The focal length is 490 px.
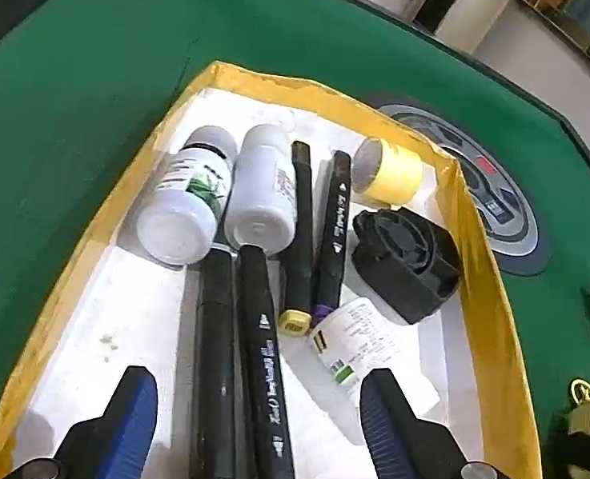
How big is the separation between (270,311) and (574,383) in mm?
247

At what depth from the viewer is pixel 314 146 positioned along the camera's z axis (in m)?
0.325

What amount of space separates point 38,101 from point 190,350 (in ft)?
0.590

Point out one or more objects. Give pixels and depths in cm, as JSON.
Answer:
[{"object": "yellow tape roll", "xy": [391, 172], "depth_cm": 30.5}, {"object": "yellow-rimmed white box", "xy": [483, 258], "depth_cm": 26.8}]

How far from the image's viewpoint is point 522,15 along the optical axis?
1.960 meters

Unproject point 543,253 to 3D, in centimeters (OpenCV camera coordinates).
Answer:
(23.1, 1.2, 41.6)

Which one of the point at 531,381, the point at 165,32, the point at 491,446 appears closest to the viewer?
the point at 491,446

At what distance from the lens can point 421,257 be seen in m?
0.267

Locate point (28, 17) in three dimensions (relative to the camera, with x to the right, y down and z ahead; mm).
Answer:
(-201, -173, 310)

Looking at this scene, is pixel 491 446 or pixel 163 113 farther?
pixel 163 113

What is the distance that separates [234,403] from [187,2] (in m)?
0.405

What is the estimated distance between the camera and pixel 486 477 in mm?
74

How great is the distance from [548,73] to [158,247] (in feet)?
6.710

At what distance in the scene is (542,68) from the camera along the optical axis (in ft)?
5.917

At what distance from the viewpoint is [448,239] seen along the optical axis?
0.288m

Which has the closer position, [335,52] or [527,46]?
[335,52]

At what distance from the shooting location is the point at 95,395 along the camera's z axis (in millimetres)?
157

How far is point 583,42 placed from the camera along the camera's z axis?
5.410ft
